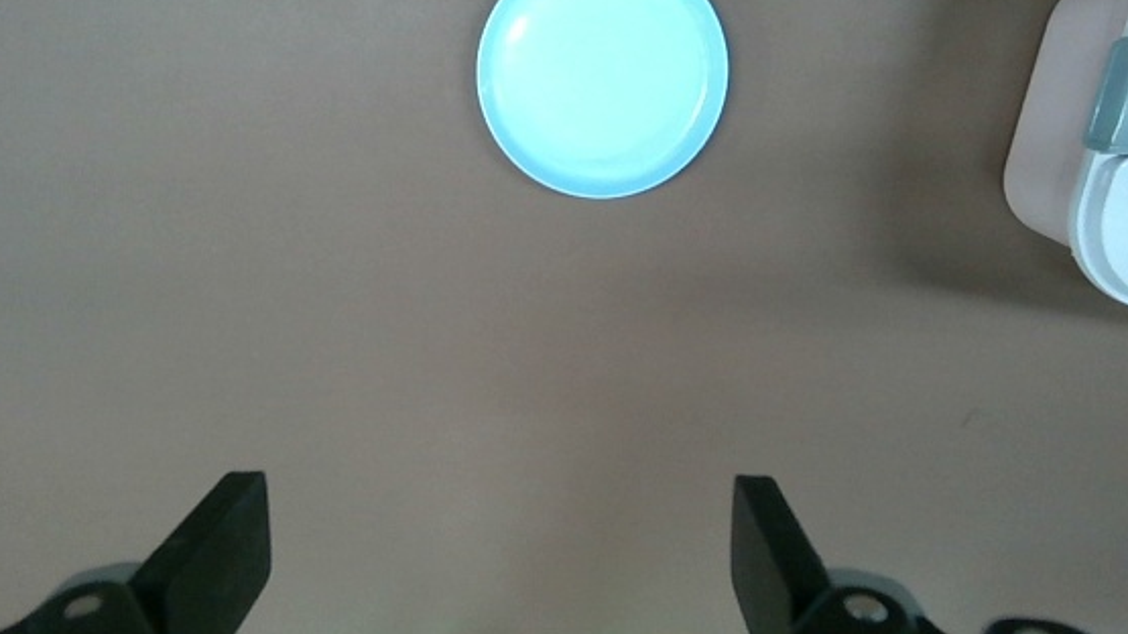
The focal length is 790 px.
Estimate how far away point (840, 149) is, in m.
0.604
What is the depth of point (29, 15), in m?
0.607
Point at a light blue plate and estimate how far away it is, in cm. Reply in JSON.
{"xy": [604, 49], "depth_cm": 58.8}
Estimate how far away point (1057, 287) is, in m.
0.619
